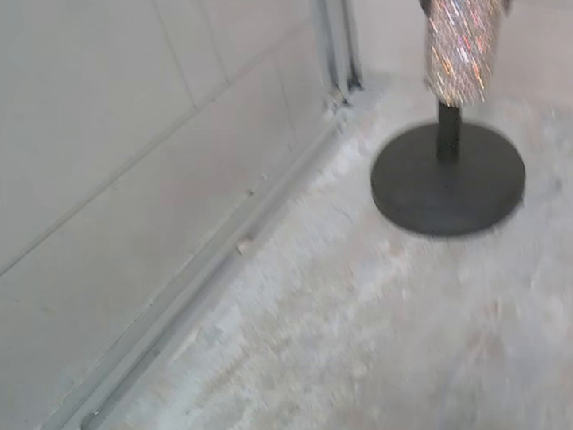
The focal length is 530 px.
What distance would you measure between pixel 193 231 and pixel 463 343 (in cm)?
21.9

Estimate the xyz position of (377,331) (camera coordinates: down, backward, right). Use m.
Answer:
(0.061, -0.294, 0.051)

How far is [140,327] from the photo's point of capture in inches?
14.58

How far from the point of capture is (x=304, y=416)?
0.27 m

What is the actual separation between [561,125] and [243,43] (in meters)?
0.25

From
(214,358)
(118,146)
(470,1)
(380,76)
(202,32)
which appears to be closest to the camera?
(470,1)

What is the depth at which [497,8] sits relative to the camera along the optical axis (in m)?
0.25

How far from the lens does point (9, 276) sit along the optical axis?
338mm

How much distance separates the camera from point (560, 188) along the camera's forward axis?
330 mm

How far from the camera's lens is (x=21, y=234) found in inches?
13.29

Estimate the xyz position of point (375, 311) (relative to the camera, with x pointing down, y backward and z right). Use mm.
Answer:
(52, -304, 52)

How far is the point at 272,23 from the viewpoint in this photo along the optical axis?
436mm

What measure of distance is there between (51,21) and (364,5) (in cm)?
25.6

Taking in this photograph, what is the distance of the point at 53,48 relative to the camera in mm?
327

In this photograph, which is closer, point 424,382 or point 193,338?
point 424,382

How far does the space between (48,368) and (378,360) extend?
0.631 feet

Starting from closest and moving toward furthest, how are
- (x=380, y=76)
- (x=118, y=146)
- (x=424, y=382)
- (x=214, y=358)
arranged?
(x=424, y=382), (x=214, y=358), (x=118, y=146), (x=380, y=76)

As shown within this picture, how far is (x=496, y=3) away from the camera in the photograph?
0.804ft

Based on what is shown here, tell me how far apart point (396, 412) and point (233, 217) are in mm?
197

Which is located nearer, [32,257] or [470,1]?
[470,1]

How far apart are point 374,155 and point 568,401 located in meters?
0.23

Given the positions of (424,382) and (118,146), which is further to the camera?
(118,146)

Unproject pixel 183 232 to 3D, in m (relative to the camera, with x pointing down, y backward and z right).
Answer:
(0.011, -0.414, -0.065)
